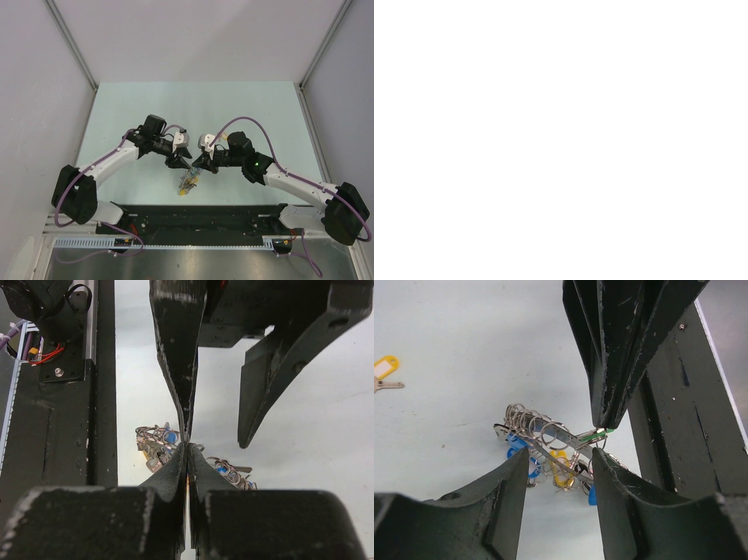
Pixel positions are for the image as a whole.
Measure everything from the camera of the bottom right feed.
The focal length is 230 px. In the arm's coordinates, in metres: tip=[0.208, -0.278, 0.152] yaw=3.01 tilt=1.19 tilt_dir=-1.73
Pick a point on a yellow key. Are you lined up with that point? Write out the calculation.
Yellow key: pixel (384, 373)
Going straight down, the gripper lands at: (552, 471)
Error right in the image: about -0.227 m
Error up in the image: about 0.126 m
Image right, in the arm's axes = (cos(yaw), sin(yaw)) = (cos(3.01), sin(3.01)) = (-0.991, 0.131)
Image up, in the arm's axes = (-sin(yaw), cos(yaw)) = (-0.131, -0.991)
Move = error right * image right + error up * image up = -0.227 * (-0.991, 0.131) + 0.126 * (-0.131, -0.991) = (0.208, -0.155) m
New position = tip + move = (0.208, -0.278) + (0.208, -0.155) = (0.416, -0.433) m
Distance to move = sqrt(0.208^2 + (-0.155)^2) = 0.259 m
Lined up (within 0.02 m)? 0.259 >= 0.02, so no
